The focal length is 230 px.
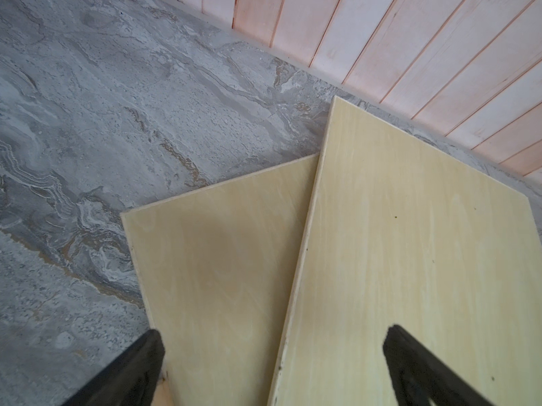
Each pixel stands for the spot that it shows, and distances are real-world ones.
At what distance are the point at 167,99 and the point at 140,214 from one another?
0.14 m

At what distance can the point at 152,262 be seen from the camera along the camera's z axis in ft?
0.56

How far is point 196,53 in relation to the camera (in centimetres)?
30.2

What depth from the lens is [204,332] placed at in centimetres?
16.1

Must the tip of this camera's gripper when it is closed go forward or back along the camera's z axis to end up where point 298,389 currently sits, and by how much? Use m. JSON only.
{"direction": "forward", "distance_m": 0.049}

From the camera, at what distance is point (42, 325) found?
0.529 ft

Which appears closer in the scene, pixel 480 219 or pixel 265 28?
pixel 480 219

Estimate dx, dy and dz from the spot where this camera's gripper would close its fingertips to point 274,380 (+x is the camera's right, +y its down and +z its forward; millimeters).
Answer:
(0, 54, 49)

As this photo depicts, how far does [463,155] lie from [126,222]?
0.48 m

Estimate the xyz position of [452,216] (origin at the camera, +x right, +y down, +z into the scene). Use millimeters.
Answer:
(192, 13, 237)

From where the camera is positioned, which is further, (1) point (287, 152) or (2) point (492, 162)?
(2) point (492, 162)

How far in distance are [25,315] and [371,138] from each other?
328mm

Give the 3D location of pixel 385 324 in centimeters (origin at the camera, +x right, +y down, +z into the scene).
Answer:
(8.9, 8.8, 17.3)

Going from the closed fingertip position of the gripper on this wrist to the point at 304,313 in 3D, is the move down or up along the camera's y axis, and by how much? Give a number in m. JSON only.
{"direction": "down", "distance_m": 0.022}

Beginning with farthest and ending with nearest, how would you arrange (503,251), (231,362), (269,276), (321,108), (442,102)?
(442,102), (321,108), (503,251), (269,276), (231,362)

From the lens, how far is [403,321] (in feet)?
0.58

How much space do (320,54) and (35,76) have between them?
34.1cm

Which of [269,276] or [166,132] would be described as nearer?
[269,276]

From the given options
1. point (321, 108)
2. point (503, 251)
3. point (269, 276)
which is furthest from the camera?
point (321, 108)

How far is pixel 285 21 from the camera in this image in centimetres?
32.2

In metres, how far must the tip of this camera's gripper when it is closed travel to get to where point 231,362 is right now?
0.09

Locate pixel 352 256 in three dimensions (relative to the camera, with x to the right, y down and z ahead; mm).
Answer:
(68, 42, 188)

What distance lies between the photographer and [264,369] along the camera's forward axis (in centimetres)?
15.9

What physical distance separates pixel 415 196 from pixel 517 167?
1.253ft

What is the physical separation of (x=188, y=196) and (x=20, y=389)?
15.6cm

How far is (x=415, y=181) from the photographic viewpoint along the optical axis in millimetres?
242

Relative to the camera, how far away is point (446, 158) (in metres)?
0.27
